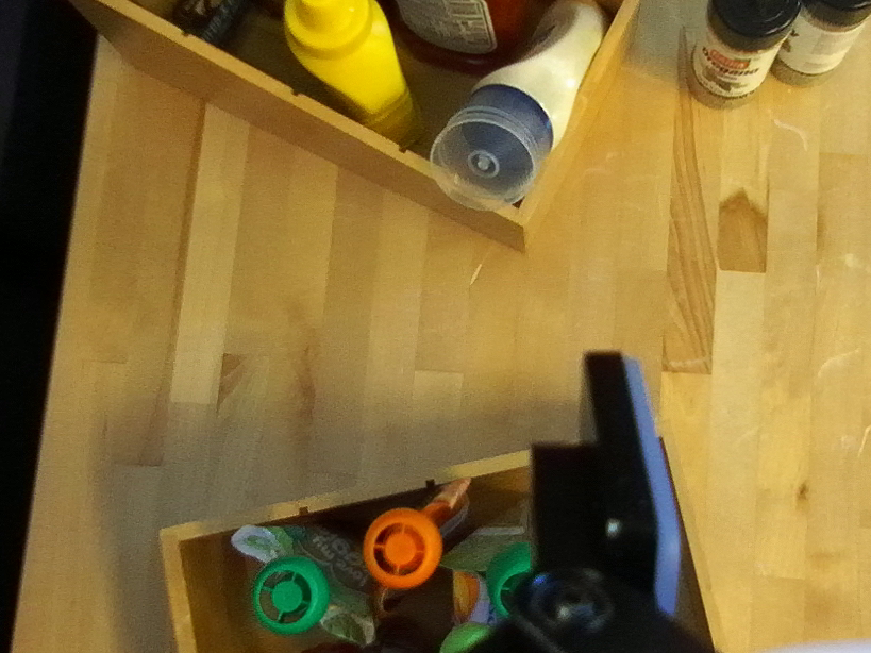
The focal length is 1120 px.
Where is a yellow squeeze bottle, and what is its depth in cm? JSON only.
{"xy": [340, 39], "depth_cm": 52.3}
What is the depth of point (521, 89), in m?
0.56
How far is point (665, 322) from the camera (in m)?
0.64
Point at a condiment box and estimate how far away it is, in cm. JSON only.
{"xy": [249, 80], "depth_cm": 57.2}
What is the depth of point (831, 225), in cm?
64.2
